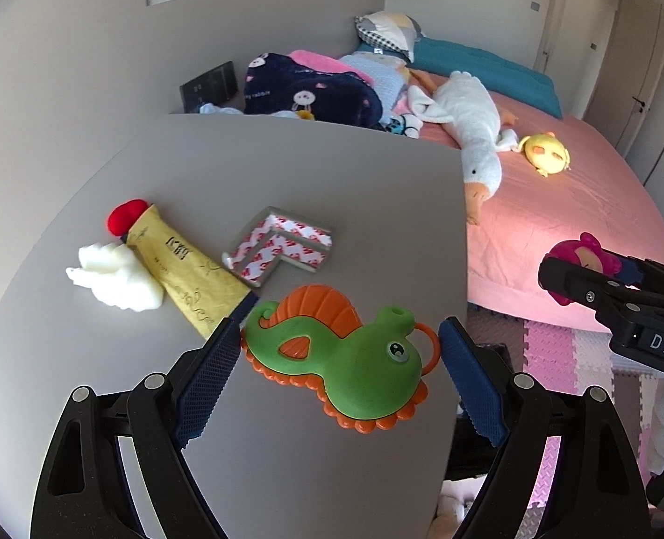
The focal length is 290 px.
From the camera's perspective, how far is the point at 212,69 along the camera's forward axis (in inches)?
17.86

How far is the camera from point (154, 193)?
0.269 metres

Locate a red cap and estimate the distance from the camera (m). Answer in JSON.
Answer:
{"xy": [127, 218], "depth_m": 0.213}

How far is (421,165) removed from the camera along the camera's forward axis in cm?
29.9

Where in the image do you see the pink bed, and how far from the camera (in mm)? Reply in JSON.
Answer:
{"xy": [573, 217], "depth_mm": 677}

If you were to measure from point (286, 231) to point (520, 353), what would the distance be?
3.465 ft

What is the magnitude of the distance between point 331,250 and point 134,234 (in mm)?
171

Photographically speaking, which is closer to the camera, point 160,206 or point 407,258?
point 407,258

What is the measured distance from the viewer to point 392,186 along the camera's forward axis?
10.82 inches

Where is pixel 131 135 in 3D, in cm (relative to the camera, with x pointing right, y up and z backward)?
(-32.7, 20.8, -34.3)

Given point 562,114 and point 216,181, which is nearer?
point 216,181

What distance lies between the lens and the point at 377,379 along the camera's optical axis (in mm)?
91

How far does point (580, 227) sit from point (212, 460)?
3.379 feet

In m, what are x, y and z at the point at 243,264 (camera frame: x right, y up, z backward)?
(-0.064, 0.003, -0.200)

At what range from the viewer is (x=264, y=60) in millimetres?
485

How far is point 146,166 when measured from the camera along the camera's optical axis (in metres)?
0.302

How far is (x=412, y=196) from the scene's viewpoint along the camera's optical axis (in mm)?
267

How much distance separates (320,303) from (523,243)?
32.22 inches

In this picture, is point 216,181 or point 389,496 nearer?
point 389,496
